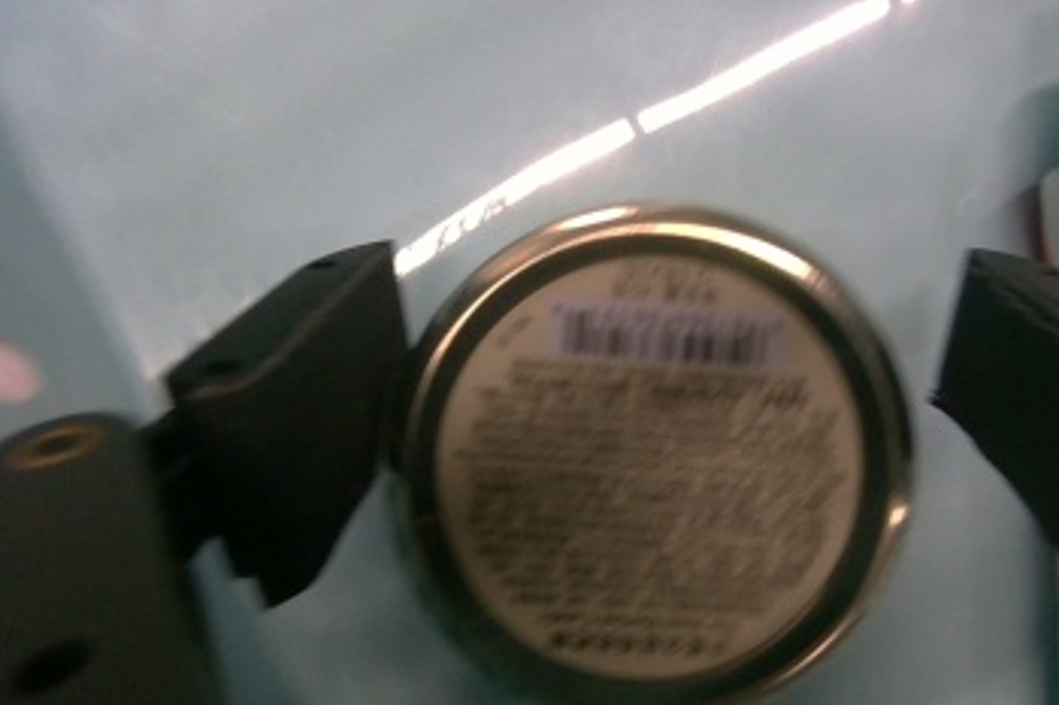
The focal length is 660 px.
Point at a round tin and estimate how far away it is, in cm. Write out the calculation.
Location: (652, 452)
Edges: (394, 453), (909, 453)
Span in pixels = 909 - 394 = 515 px
Physical span ≈ 6.4 cm
Depth = focal length * physical span / span in pixels = 660 * 6.4 / 515 = 8.2 cm
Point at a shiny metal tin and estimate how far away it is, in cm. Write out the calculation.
Location: (621, 231)
Edges: (394, 453), (909, 453)
Span in pixels = 909 - 394 = 515 px
Physical span ≈ 6.4 cm
Depth = focal length * physical span / span in pixels = 660 * 6.4 / 515 = 8.2 cm
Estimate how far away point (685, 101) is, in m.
0.107
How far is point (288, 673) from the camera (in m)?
0.101
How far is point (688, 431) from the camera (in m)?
0.086
